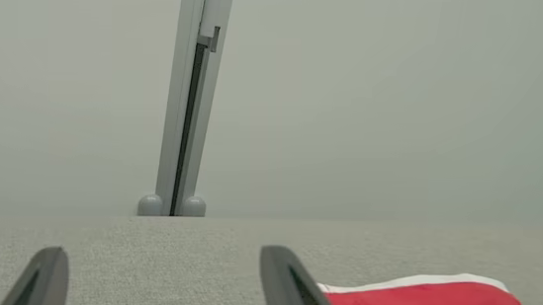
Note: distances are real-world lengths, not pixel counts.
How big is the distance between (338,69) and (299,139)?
4.75 inches

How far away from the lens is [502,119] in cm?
95.9

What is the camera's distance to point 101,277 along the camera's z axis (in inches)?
12.16

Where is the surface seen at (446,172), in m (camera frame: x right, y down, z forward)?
(0.310, 0.040, 0.961)

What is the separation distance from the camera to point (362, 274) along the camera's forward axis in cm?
39.5

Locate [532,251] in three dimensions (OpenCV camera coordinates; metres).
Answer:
(0.270, 0.106, 0.556)

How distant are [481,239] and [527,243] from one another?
2.42 inches

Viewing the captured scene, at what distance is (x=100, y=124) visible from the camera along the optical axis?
0.687 meters

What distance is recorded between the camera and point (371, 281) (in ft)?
1.265

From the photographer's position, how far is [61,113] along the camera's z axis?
0.658 meters

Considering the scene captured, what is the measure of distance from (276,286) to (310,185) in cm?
77.4

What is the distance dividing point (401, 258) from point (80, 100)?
1.534ft

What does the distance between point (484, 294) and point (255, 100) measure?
20.43 inches

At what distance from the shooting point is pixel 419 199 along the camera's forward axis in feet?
3.169

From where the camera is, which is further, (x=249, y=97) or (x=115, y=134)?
(x=249, y=97)

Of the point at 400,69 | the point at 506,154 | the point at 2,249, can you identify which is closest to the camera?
the point at 2,249

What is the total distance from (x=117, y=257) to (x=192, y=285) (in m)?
0.065

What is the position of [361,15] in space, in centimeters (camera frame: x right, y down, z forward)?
(12.4, -19.7, 78.2)

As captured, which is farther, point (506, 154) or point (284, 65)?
point (506, 154)

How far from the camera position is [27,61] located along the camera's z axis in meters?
0.618

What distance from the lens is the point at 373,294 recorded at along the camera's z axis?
0.302m

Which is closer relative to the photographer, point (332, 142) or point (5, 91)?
point (5, 91)

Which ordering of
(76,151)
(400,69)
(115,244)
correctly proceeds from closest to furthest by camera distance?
(115,244) → (76,151) → (400,69)
